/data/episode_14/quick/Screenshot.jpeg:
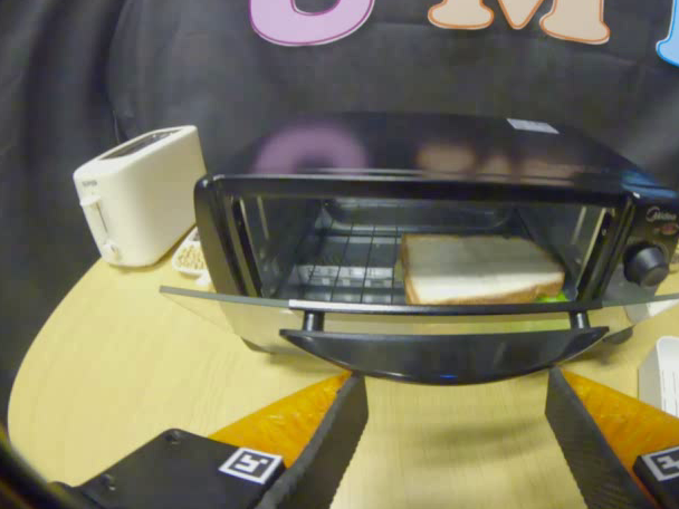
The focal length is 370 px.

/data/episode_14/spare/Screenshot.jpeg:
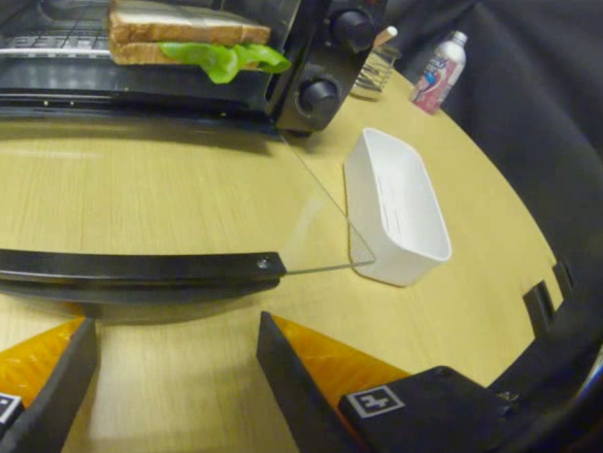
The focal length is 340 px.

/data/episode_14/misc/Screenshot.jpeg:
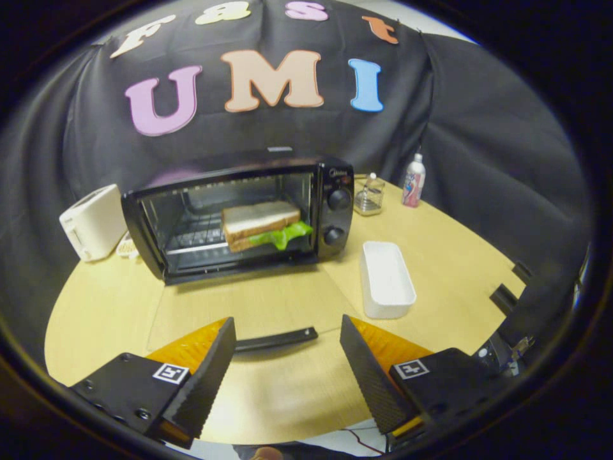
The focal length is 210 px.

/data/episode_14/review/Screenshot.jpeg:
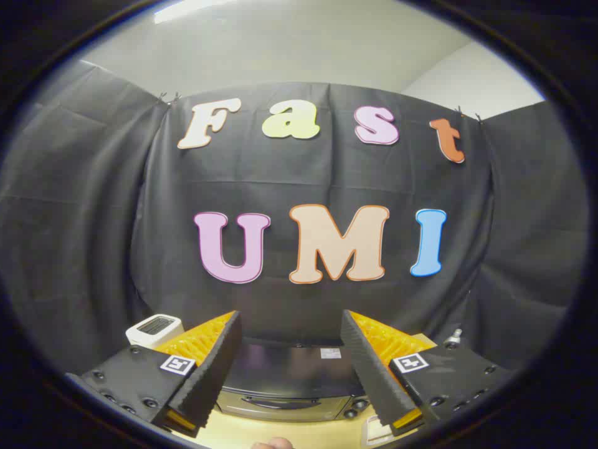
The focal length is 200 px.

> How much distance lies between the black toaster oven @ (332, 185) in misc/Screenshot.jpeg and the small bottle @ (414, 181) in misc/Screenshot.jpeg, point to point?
40.0 centimetres.
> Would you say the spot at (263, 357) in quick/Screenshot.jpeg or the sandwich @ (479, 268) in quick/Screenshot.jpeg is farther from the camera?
The spot at (263, 357) in quick/Screenshot.jpeg.
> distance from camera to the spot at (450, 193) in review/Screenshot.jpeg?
69.7 centimetres.
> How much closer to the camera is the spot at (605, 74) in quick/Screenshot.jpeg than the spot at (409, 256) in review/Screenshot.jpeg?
22.0 centimetres.
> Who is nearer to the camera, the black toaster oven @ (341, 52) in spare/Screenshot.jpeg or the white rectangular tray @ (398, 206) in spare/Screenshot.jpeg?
The black toaster oven.
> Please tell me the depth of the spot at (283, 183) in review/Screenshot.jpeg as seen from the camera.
68.5 centimetres.
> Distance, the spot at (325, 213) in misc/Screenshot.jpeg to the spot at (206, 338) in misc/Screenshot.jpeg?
23.8 centimetres.
